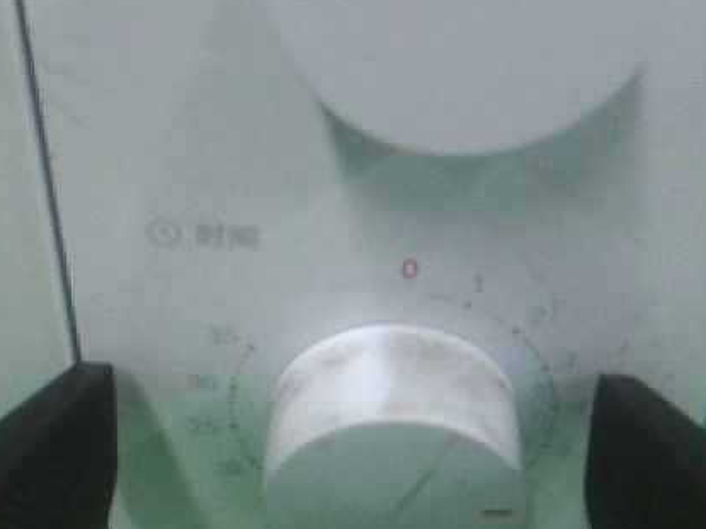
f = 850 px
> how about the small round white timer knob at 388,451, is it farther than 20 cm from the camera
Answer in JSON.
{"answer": false}
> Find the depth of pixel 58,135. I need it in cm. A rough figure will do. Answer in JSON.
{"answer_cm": 10}
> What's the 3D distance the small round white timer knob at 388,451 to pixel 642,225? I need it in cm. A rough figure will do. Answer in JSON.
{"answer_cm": 4}
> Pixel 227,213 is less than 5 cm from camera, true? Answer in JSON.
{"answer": false}
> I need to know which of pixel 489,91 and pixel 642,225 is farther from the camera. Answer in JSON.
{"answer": "pixel 642,225"}
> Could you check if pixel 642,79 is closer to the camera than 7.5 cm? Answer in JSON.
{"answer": false}
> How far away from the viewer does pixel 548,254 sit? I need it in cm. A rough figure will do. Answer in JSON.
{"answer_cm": 11}
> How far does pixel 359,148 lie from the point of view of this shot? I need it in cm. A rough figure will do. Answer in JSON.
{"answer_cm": 10}
